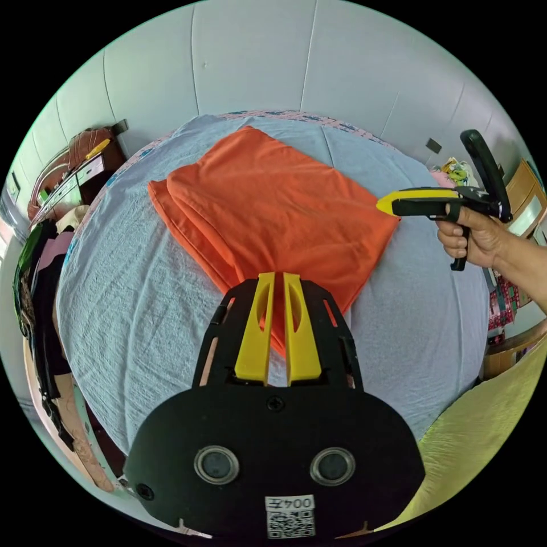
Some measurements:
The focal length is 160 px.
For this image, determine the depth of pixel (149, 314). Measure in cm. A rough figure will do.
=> 21 centimeters
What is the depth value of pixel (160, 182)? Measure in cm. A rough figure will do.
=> 29 centimeters
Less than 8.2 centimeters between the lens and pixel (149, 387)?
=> No
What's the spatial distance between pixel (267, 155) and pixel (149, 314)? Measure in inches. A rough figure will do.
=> 18 inches
